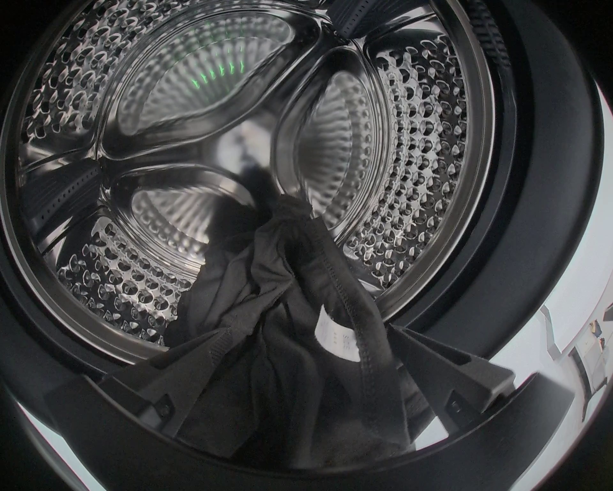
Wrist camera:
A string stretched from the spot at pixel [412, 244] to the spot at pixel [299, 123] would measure 23.5 centimeters.
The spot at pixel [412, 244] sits 21.4 centimeters from the camera.
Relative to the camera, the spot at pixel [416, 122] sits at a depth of 17.8 centimeters.
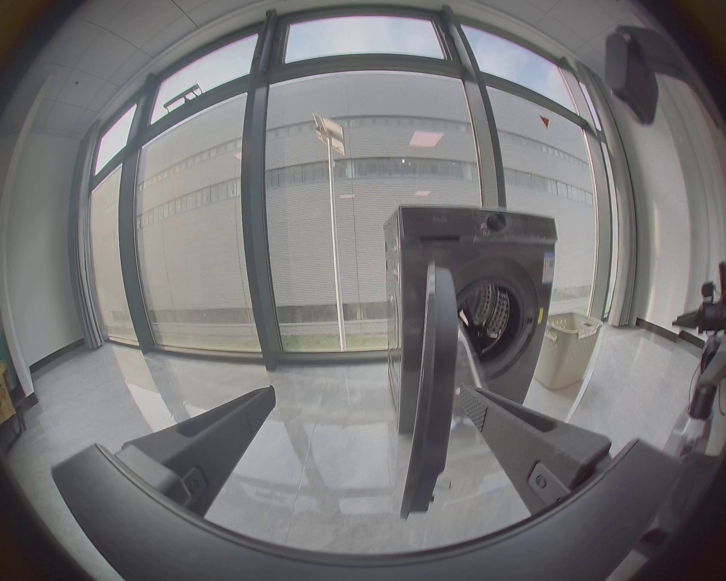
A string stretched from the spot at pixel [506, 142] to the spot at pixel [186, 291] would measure 255.0 centimeters.
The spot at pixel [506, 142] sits 94.1 centimeters from the camera.
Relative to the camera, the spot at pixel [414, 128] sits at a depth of 99.1 centimeters.
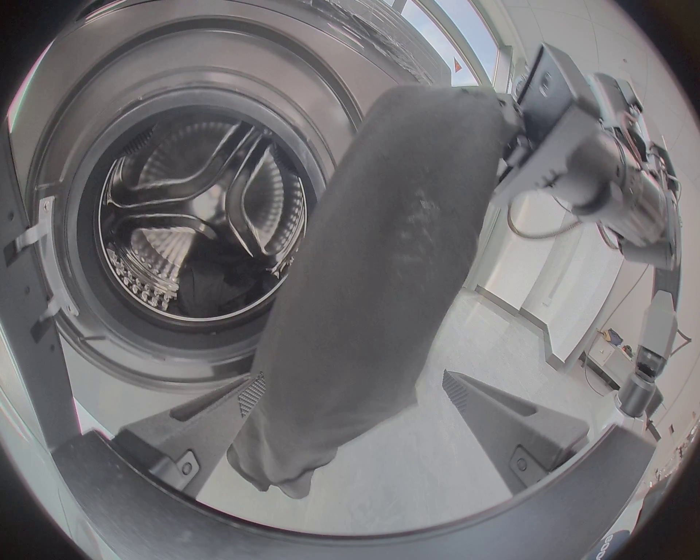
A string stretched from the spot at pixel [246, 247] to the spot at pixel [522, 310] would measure 270.2 centimeters.
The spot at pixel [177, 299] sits 24.1 centimeters from the camera.
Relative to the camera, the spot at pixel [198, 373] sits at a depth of 21.8 centimeters.
